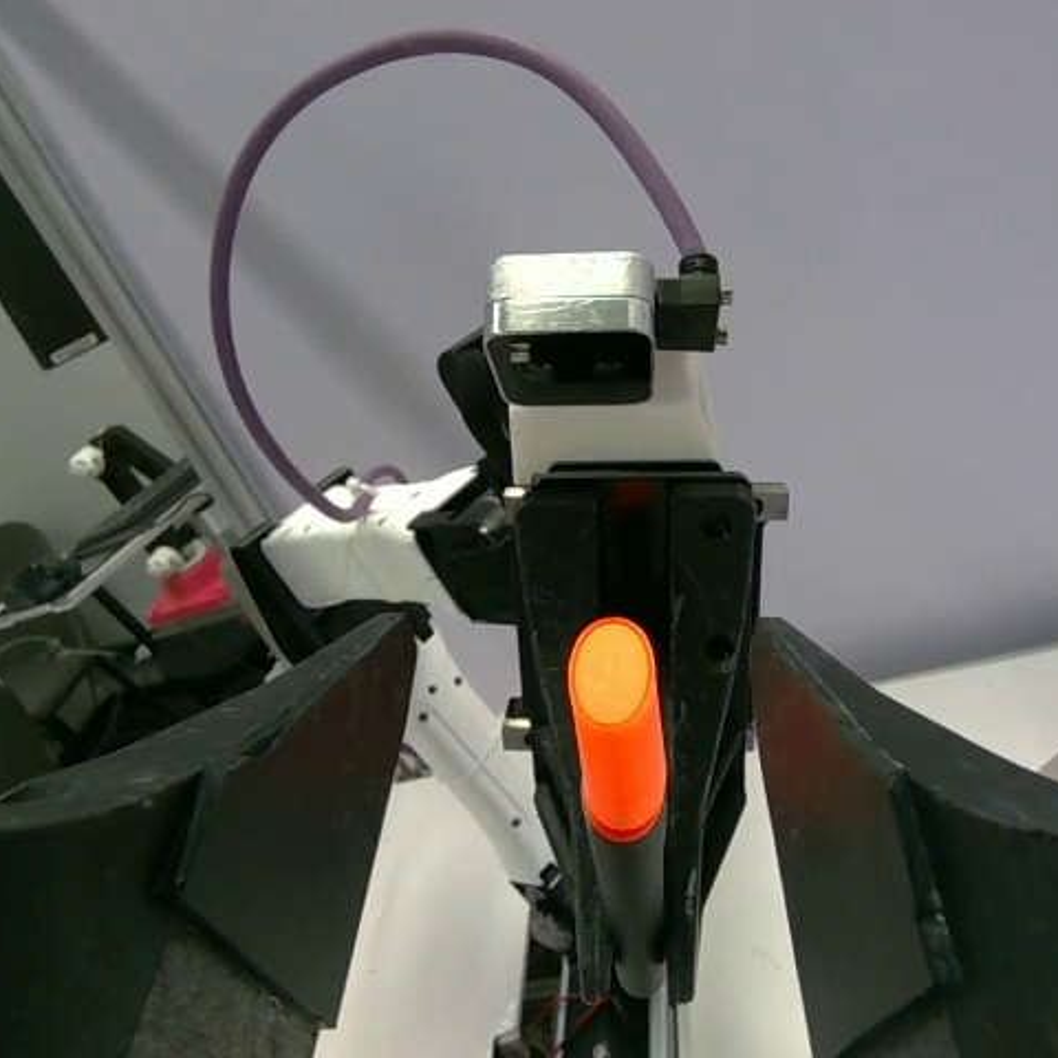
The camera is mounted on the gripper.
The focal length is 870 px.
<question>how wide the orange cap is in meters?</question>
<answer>0.015 m</answer>
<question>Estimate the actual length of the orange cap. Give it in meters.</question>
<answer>0.045 m</answer>
